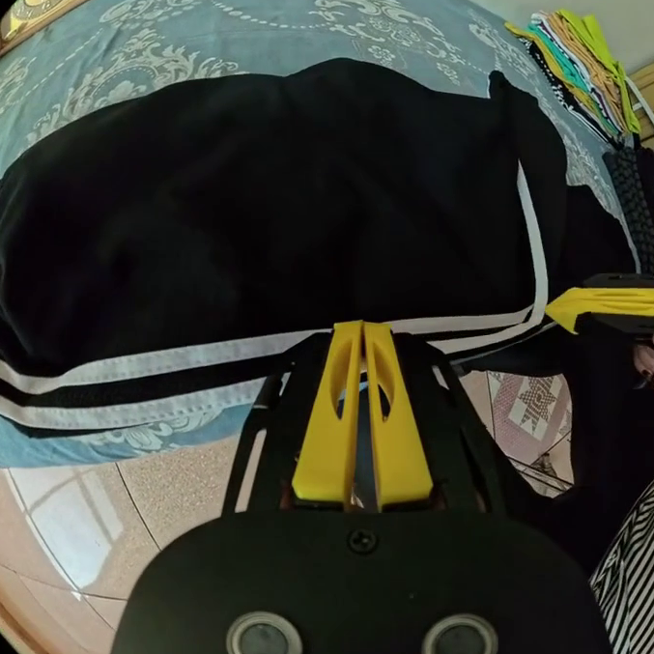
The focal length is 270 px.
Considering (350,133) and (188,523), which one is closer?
(350,133)

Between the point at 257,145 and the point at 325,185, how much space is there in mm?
98

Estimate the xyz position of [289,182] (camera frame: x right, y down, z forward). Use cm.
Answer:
(-4.5, -15.9, 27.6)

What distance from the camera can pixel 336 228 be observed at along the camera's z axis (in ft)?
0.918

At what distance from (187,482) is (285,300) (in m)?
1.100

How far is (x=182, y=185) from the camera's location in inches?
9.99

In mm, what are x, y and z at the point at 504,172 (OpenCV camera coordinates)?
(270, -249, 327)

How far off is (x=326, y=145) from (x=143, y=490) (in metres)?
1.349

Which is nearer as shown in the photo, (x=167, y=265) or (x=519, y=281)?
(x=167, y=265)

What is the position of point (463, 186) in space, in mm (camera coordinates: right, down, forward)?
(178, -193, 310)

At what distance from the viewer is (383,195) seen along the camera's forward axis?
29.0 centimetres

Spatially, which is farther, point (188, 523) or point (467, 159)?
point (188, 523)

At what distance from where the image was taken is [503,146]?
326 mm

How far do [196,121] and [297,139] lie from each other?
132 mm

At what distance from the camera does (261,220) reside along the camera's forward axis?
0.267m

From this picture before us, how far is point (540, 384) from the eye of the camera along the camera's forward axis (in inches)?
54.43

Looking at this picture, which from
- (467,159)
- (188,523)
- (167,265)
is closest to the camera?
(167,265)

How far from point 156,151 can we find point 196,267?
16.6 cm

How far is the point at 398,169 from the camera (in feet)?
0.971

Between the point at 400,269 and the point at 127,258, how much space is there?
0.936 ft

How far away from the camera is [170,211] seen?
0.248 m

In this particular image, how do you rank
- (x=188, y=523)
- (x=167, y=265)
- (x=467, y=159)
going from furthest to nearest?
(x=188, y=523), (x=467, y=159), (x=167, y=265)

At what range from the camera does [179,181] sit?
0.831 ft
